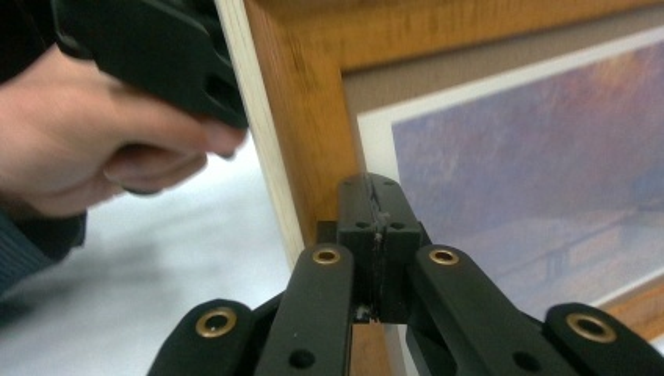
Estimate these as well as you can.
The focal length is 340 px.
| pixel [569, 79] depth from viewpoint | 5 in. |
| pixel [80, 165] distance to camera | 5 in. |
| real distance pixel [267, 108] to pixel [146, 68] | 2 in. |
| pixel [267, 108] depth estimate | 4 in. |
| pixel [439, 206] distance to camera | 5 in. |
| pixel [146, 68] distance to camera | 4 in. |
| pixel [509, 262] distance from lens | 7 in. |
